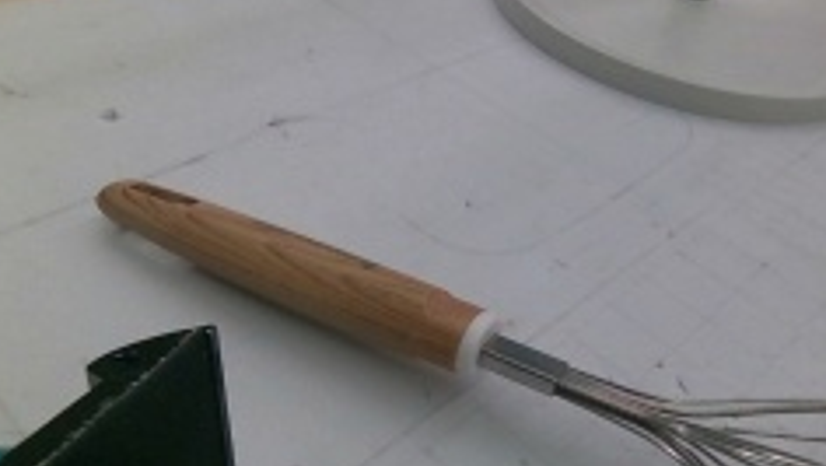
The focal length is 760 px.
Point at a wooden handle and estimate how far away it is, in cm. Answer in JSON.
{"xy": [365, 299], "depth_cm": 18.9}
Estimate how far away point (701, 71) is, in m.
0.333
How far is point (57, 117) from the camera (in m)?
0.250
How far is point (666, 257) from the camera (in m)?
0.254
